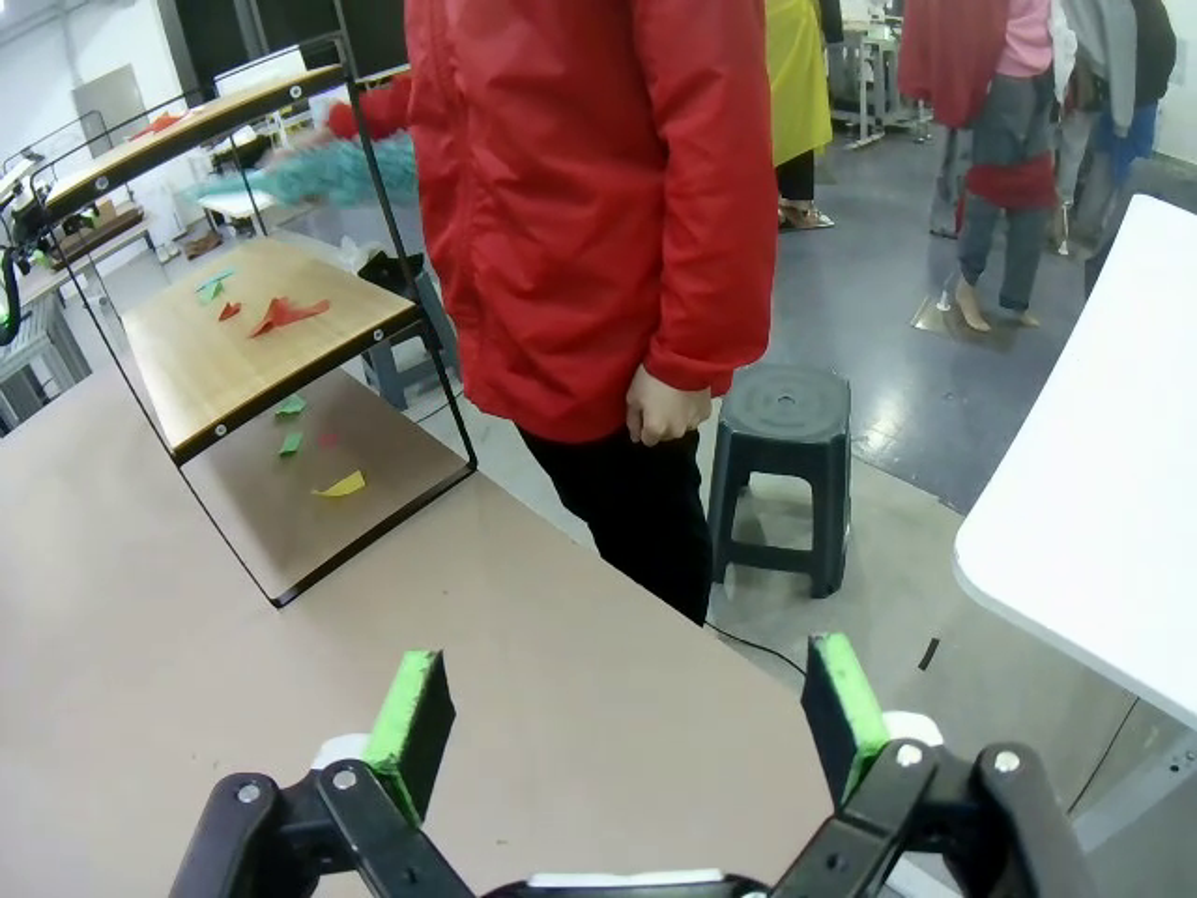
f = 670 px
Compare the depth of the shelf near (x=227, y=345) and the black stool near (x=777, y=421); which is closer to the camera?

the shelf

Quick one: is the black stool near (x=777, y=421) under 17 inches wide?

yes

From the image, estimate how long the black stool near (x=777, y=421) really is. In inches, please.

17.4 inches

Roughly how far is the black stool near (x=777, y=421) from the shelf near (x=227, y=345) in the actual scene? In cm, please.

102.7 centimeters

